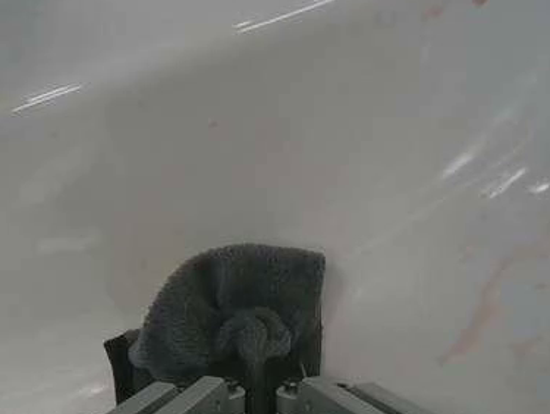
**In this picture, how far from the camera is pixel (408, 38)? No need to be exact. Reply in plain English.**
It's roughly 8 in from the lens.

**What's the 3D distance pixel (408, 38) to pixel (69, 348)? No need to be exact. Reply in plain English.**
I'd say 7 in.

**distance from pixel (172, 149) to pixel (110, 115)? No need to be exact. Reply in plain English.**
Roughly 1 in in a straight line.

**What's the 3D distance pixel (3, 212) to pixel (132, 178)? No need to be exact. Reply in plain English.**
I get 2 in.

